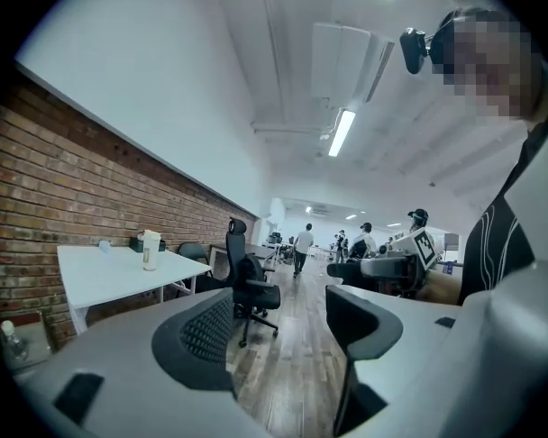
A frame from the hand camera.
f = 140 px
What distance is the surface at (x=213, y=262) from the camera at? Roughly 1.704 m from the viewpoint.
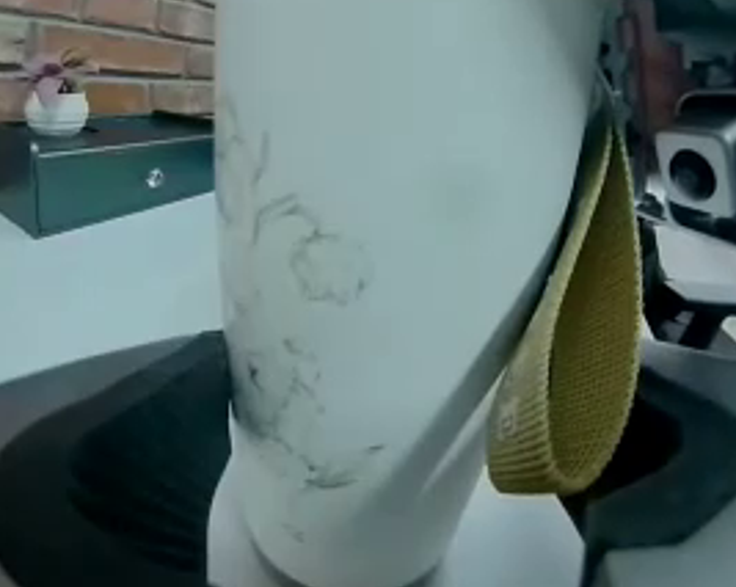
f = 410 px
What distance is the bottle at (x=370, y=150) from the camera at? Roughly 0.048 m from the viewpoint.
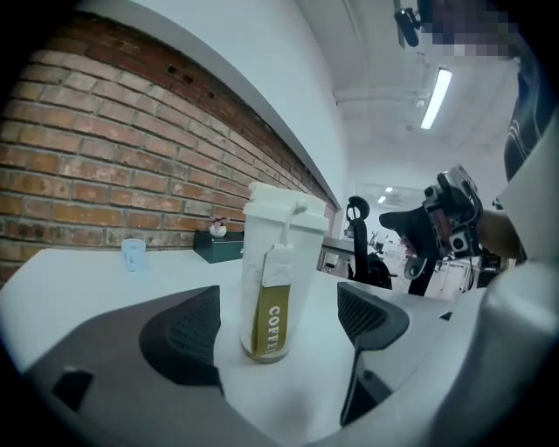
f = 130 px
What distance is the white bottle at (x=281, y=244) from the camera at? Roughly 0.083 m from the viewpoint.
